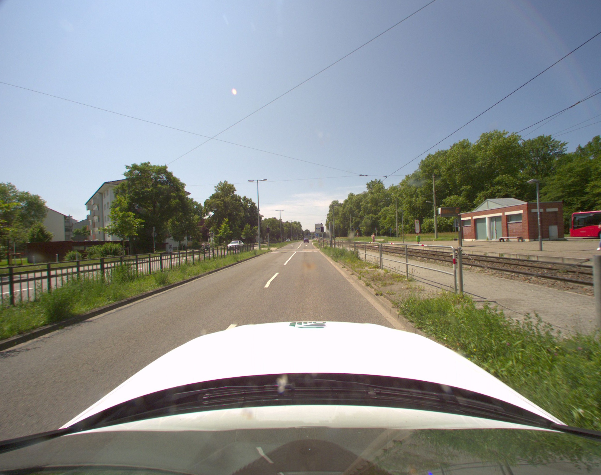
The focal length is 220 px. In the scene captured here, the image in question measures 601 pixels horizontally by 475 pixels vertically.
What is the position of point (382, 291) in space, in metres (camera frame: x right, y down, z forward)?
(1.82, 1.28, 5.28)

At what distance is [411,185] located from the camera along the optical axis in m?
67.1

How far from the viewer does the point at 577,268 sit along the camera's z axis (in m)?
8.08

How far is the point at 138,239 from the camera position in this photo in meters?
30.2

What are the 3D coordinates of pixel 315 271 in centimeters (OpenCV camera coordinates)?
(47, 156, 1008)

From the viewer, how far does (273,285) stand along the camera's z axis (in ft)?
23.2

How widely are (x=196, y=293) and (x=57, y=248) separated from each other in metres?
30.6

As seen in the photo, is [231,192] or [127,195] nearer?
[127,195]

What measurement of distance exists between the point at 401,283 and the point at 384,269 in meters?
2.25

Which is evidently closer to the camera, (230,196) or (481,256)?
(481,256)

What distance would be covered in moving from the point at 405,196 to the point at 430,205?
35.5ft

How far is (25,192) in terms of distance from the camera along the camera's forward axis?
188 feet

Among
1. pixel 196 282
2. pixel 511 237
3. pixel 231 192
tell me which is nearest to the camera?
pixel 196 282

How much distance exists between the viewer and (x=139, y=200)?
31406mm

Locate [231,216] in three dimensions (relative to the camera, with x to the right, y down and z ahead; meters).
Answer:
(-23.47, -6.36, 71.58)

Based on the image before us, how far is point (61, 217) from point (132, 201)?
62.8m

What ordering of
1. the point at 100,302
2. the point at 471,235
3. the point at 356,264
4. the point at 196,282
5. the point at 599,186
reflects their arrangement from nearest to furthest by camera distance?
the point at 100,302 < the point at 196,282 < the point at 356,264 < the point at 471,235 < the point at 599,186

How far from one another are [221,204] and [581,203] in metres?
68.8

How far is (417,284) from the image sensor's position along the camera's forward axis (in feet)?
17.7

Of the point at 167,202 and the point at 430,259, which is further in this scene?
the point at 167,202

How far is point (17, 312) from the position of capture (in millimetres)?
3807

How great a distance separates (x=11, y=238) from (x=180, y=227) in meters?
24.8

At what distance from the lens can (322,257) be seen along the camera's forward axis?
16.8m
